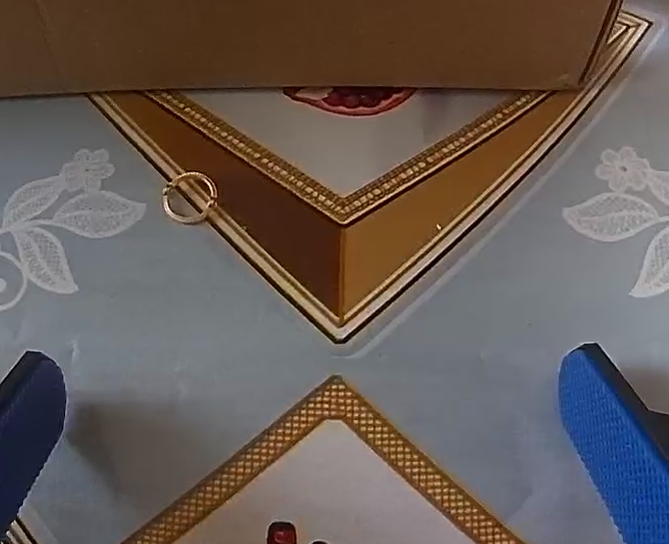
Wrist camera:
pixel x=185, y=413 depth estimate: 105 mm
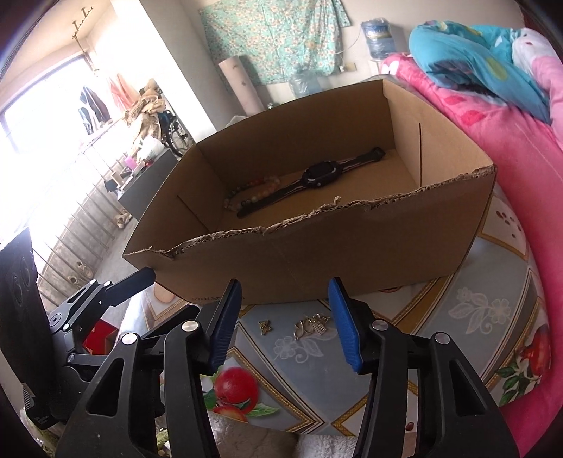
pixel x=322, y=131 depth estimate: 246 mm
